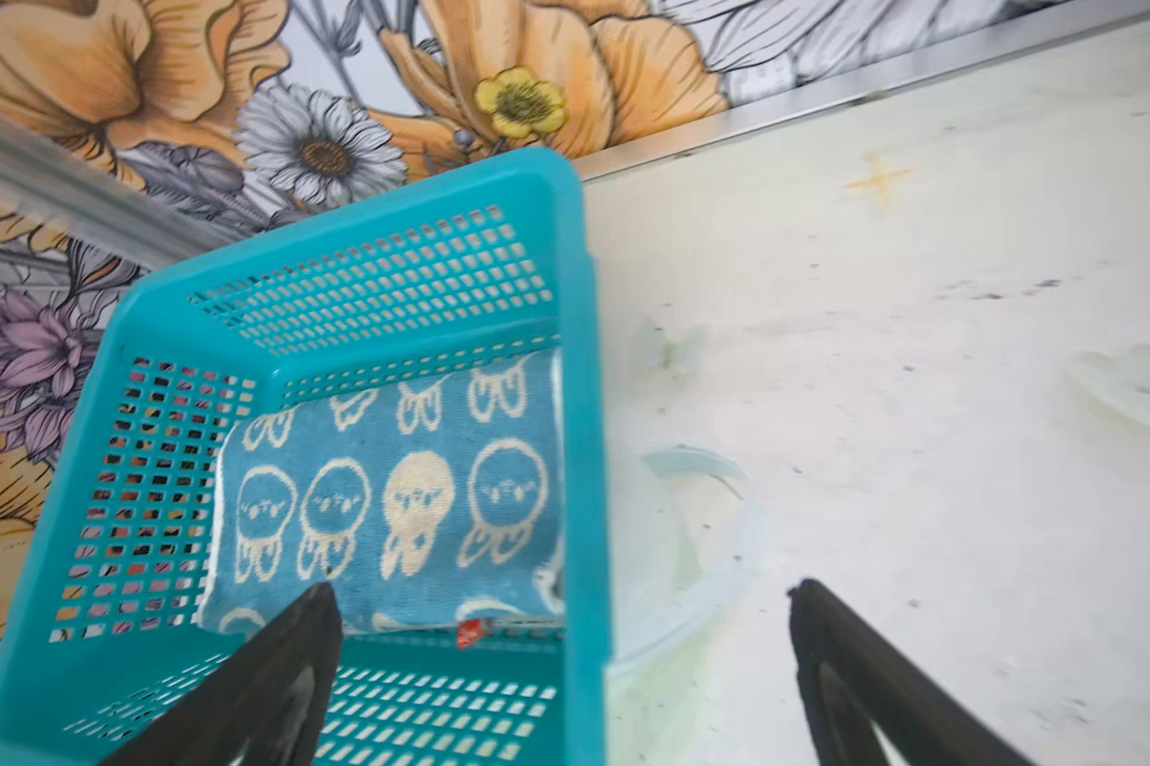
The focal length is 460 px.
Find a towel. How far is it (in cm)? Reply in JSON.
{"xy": [390, 490], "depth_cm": 27.7}
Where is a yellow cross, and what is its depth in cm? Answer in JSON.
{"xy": [881, 177], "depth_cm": 26.1}
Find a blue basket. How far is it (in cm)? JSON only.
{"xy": [440, 276], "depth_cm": 28.8}
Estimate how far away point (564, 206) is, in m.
0.20
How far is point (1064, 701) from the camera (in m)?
0.18
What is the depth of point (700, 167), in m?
0.31
